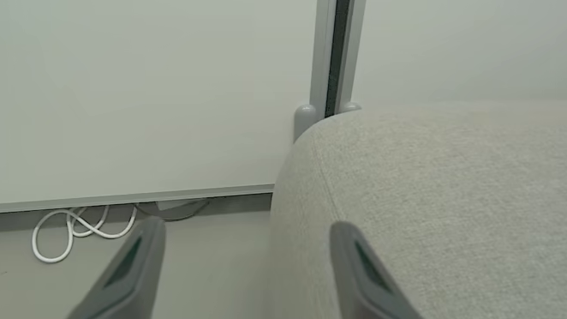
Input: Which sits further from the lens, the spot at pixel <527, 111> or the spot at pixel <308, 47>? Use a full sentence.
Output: Comparing the spot at pixel <527, 111> and the spot at pixel <308, 47>, the more distant object is the spot at pixel <308, 47>.
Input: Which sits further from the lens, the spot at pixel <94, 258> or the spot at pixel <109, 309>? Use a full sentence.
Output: Comparing the spot at pixel <94, 258> and the spot at pixel <109, 309>, the more distant object is the spot at pixel <94, 258>.
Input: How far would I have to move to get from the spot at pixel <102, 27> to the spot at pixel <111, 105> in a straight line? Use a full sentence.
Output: The distance separating the spot at pixel <102, 27> and the spot at pixel <111, 105> is roughly 123 millimetres.
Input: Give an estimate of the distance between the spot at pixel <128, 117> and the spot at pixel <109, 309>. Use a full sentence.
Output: The spot at pixel <128, 117> and the spot at pixel <109, 309> sit about 678 millimetres from each other.
